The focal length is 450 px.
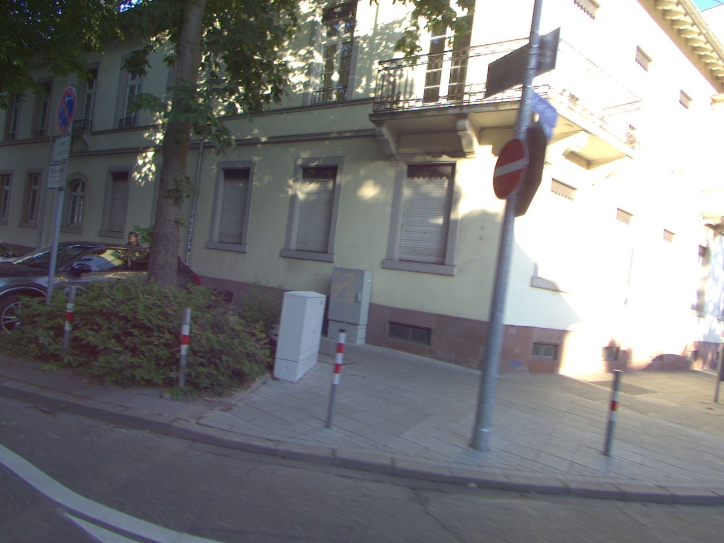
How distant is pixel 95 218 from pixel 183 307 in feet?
38.6

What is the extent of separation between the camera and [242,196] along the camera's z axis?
11.6 metres

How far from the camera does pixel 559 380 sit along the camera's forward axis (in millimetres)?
8462

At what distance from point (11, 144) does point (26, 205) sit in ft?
10.7

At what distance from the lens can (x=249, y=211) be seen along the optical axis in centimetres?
1116

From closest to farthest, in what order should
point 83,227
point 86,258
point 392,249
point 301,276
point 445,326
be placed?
point 86,258
point 445,326
point 392,249
point 301,276
point 83,227

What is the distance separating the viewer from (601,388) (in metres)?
8.35

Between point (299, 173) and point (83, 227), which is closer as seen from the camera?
point (299, 173)

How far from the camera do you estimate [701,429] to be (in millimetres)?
6334

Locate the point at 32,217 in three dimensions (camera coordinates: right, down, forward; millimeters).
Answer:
(-13239, -2090, 17892)

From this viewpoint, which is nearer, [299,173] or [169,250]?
[169,250]

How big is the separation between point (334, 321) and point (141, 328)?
4.61 metres

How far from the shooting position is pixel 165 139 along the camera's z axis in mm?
5930

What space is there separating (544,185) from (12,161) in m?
22.1

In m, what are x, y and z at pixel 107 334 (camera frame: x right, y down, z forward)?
(-3.07, 0.73, 5.33)

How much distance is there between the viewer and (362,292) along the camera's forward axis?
8.91m

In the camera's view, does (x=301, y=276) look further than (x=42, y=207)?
No

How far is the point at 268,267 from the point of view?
423 inches

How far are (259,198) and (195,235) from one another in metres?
2.49

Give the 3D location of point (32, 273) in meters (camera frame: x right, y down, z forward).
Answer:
(-4.88, 0.02, 6.56)

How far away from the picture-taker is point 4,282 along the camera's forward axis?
244 inches

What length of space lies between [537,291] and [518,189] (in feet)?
15.8

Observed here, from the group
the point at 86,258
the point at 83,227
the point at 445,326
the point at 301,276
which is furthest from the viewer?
the point at 83,227
